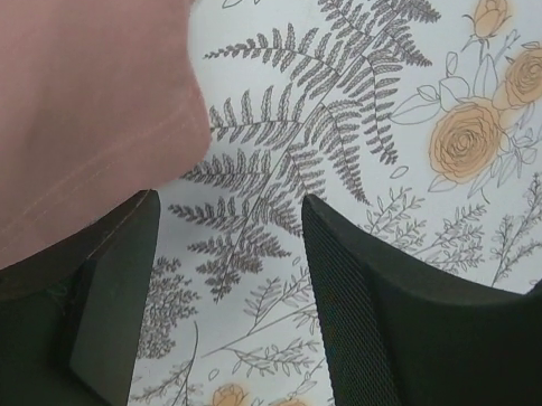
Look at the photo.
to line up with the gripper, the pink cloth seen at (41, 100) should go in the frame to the right.
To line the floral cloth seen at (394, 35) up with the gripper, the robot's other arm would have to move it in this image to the left.
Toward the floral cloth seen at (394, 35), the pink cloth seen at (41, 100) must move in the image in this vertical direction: up.
